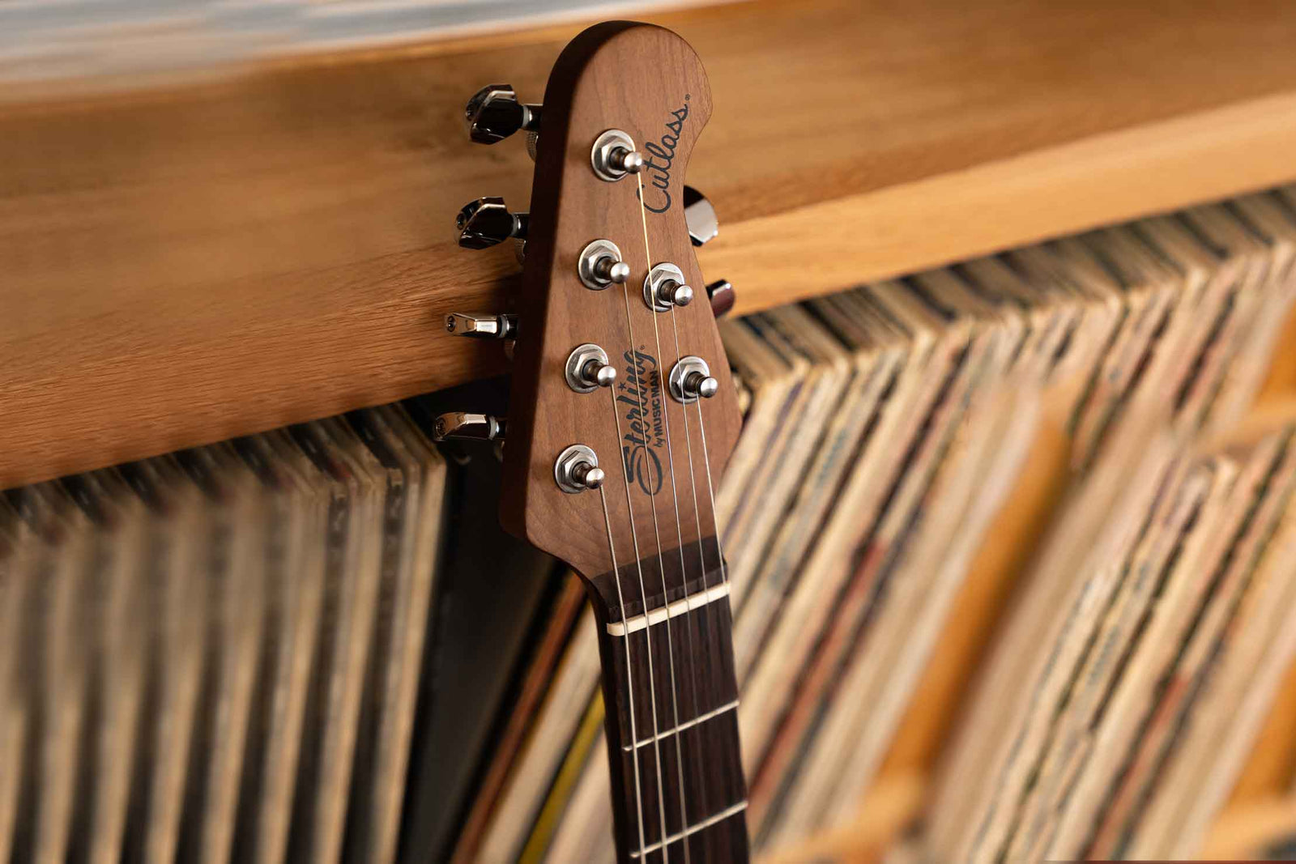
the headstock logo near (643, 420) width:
1.2 cm
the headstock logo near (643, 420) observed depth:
60.5 cm
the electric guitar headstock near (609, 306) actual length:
17.1 cm
